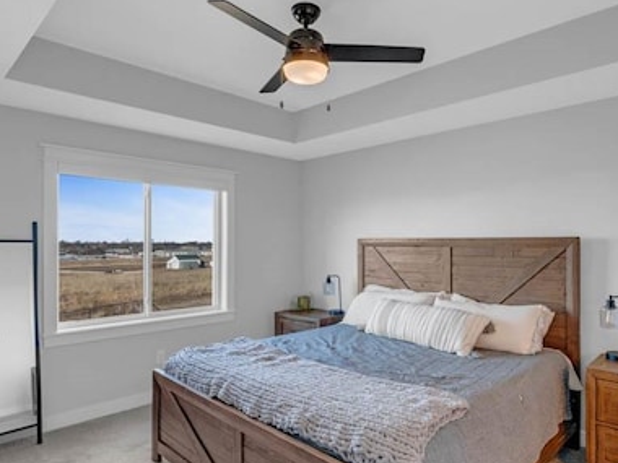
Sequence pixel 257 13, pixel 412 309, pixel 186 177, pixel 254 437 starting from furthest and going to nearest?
1. pixel 186 177
2. pixel 412 309
3. pixel 257 13
4. pixel 254 437

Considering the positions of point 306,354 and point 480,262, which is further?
point 480,262

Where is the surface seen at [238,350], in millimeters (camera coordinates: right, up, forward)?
(-453, -780, 2957)

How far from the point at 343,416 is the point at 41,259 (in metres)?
2.83

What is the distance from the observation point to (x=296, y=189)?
5334 millimetres

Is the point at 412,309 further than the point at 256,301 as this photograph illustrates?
No

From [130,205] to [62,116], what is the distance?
2.90ft

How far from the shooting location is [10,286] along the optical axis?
342 centimetres

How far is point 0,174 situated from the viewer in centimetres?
342

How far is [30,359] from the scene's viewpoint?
3441 millimetres

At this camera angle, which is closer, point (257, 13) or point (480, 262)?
point (257, 13)

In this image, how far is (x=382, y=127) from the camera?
3832 mm

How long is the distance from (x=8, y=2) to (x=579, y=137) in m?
3.41

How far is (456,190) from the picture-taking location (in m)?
3.87

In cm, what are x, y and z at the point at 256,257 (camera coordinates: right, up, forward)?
(-55, -29, 490)

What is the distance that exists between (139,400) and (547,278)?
11.6ft

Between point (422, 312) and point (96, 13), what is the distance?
2807mm

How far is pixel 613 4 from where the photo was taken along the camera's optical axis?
7.80ft

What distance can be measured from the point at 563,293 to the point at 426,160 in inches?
64.4

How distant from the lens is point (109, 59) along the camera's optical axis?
3.29 m

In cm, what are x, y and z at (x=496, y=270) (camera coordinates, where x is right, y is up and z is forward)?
(151, -31, 350)

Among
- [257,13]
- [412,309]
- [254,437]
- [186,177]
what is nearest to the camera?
[254,437]

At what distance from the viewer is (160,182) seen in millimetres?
4211
